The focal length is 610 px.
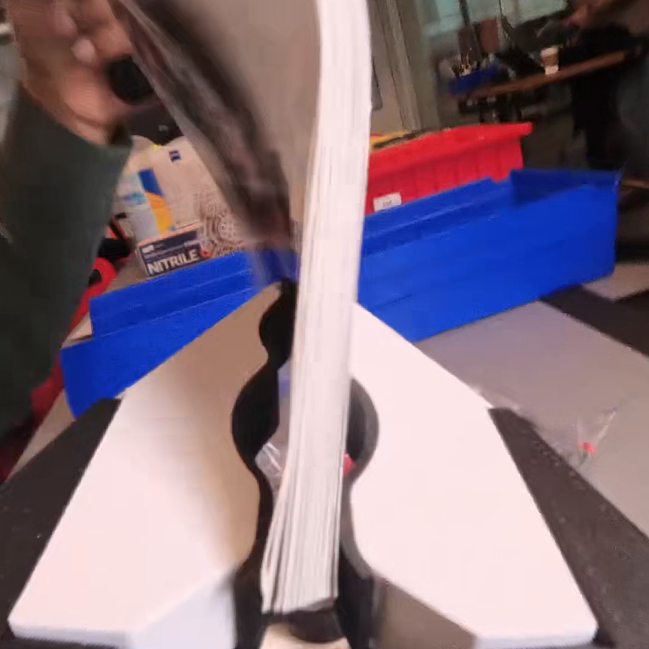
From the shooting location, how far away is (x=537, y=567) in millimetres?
70

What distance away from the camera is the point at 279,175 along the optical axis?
11.1 cm

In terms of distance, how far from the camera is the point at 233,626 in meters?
0.070

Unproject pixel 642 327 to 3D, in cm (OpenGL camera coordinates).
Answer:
(27.1, -0.4, -52.2)

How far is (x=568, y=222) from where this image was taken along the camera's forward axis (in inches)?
23.95

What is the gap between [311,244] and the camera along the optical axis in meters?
0.082

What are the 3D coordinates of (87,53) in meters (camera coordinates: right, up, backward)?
(-0.121, 0.138, -0.312)

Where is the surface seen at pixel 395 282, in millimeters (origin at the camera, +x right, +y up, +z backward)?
(68, 40, -580)

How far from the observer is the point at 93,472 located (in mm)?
81

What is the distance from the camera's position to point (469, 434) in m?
0.089

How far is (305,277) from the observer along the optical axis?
7.5 cm

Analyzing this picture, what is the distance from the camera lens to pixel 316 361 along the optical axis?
0.244ft
